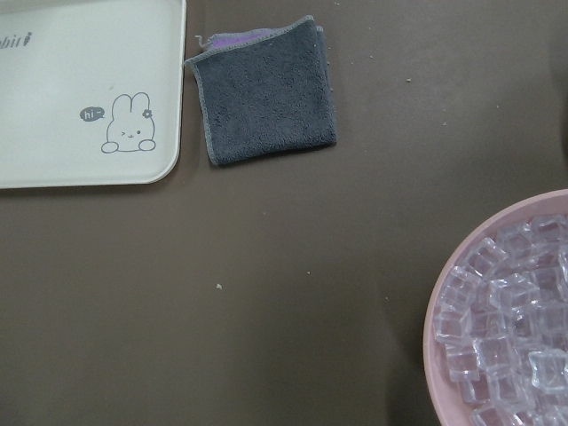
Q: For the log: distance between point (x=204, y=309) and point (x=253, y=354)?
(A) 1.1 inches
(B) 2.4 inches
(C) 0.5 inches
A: B
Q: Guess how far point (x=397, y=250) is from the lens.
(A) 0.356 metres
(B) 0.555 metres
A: A
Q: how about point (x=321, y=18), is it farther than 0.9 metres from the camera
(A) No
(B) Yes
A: A
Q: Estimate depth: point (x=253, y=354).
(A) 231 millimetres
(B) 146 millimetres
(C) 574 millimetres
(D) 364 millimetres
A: D
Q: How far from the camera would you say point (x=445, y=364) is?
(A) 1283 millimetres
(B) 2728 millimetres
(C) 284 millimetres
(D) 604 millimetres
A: C
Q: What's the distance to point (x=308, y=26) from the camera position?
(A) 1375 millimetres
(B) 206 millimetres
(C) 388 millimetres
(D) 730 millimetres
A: C
